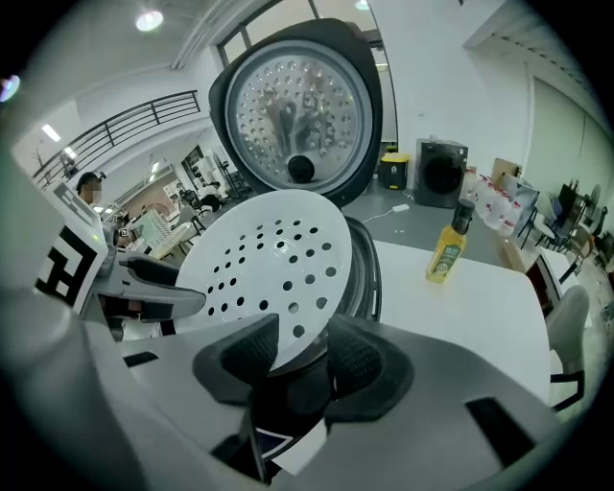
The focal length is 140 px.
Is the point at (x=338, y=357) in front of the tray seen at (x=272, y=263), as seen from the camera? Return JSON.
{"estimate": true}
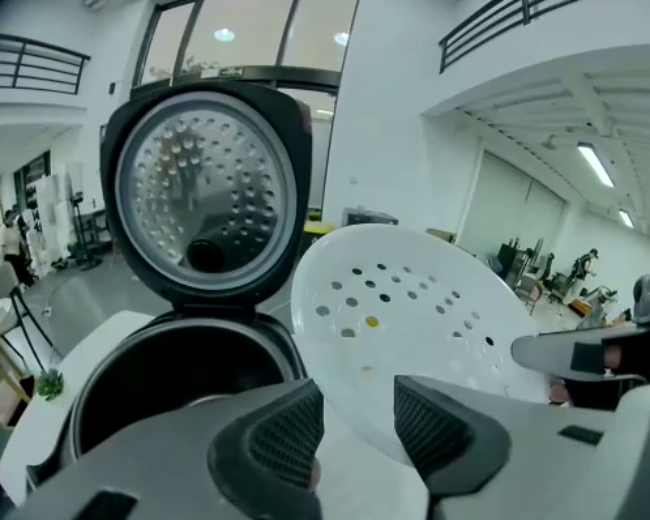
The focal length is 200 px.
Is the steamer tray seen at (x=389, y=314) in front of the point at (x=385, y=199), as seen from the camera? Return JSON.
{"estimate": true}
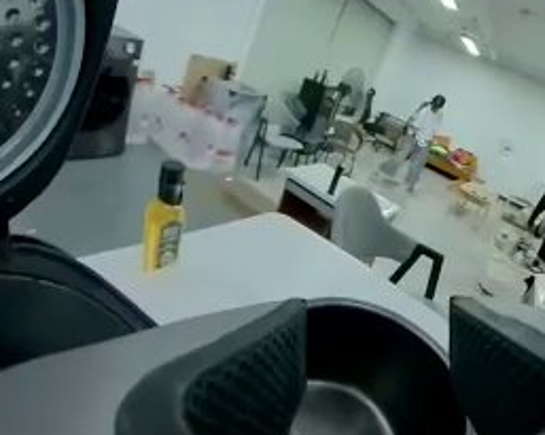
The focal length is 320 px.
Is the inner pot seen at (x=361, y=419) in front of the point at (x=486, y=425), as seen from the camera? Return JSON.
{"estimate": false}
